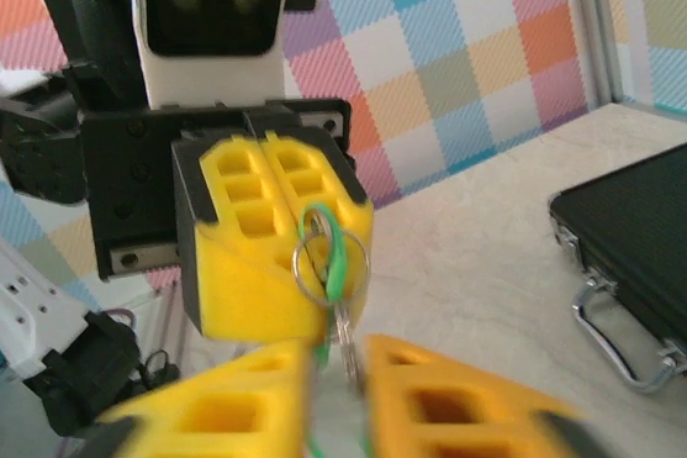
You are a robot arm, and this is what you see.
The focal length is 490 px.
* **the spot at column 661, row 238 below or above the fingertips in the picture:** above
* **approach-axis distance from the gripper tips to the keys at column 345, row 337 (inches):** 0.8
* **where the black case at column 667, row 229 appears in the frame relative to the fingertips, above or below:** above
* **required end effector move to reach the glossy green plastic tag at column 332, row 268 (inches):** left by 0.0, up by 0.2 and forward by 1.0
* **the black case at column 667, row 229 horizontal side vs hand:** right
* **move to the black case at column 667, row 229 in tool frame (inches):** right by 10.8, down by 5.3 and forward by 10.5
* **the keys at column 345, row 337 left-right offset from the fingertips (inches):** right by 0.1
